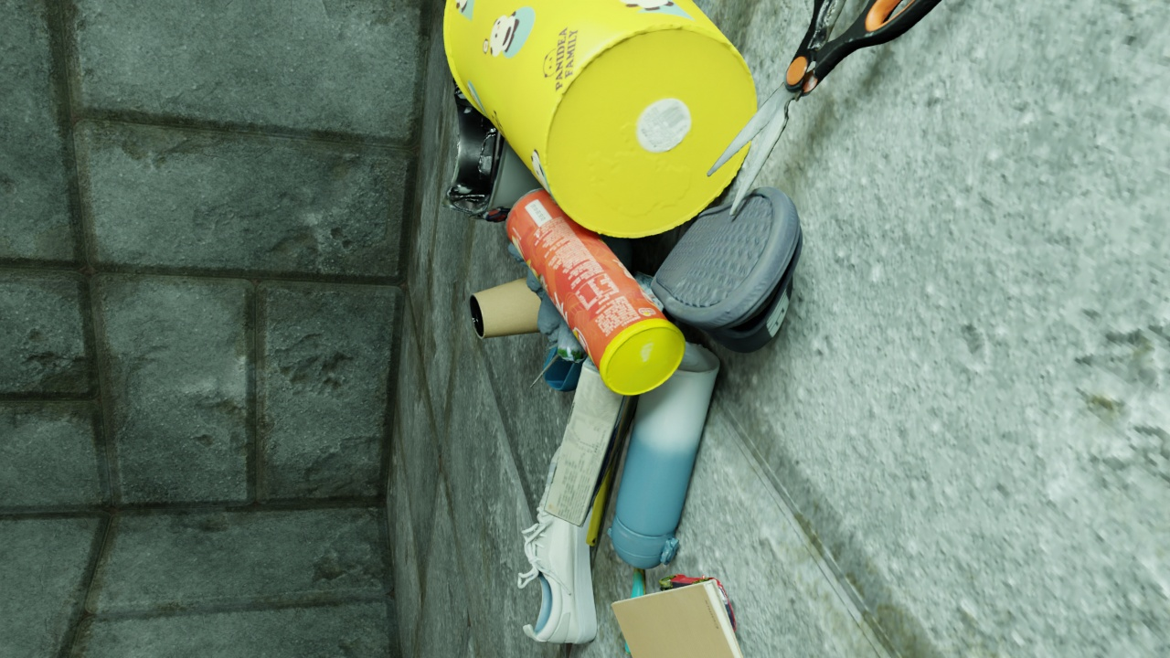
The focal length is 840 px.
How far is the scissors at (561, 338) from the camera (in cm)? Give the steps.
Edge pixels: (532, 273), (550, 387)
Real size across the line of sight ≈ 12.8 cm
Size in the image = √((550 − 532)² + (387 − 273)²) = 115 px
Distance from the camera = focal length × real size ÷ size in the image = 840 × 12.8 ÷ 115 = 93.5 cm
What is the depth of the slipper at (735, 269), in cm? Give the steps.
Edge pixels: (776, 188), (707, 334)
Real size across the line of sight ≈ 12.2 cm
Size in the image = √((776 − 707)² + (334 − 188)²) = 161 px
Distance from the camera = focal length × real size ÷ size in the image = 840 × 12.2 ÷ 161 = 63.7 cm
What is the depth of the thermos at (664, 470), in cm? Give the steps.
Edge pixels: (688, 343), (635, 568)
Real size across the line of sight ≈ 21.3 cm
Size in the image = √((688 − 635)² + (568 − 343)²) = 231 px
Distance from the camera = focal length × real size ÷ size in the image = 840 × 21.3 ÷ 231 = 77.5 cm
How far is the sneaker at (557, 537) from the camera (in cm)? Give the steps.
Edge pixels: (555, 453), (572, 644)
Real size across the line of sight ≈ 23.9 cm
Size in the image = √((572 − 555)² + (644 − 453)²) = 192 px
Distance from the camera = focal length × real size ÷ size in the image = 840 × 23.9 ÷ 192 = 104.6 cm
